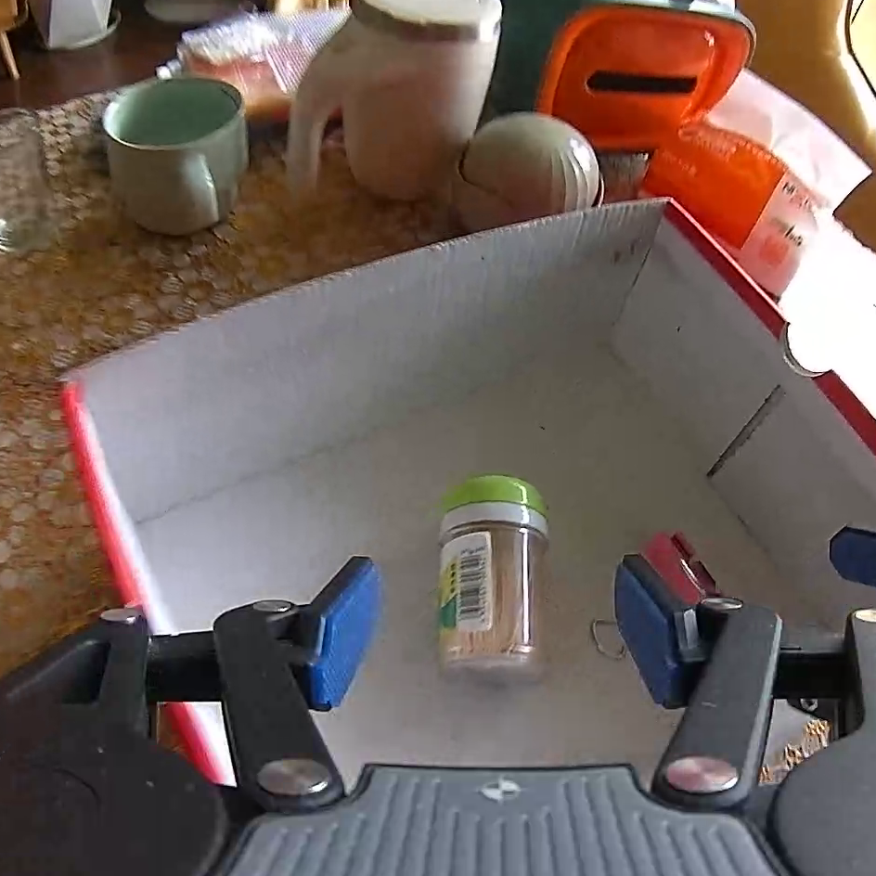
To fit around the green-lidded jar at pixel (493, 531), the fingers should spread 1.6 inches.
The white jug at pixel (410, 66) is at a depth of 13.9 inches.
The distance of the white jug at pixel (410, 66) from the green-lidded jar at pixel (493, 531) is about 10.1 inches.
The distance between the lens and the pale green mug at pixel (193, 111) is 14.5 inches.
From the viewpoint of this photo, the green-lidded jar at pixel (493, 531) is 10.6 inches away.
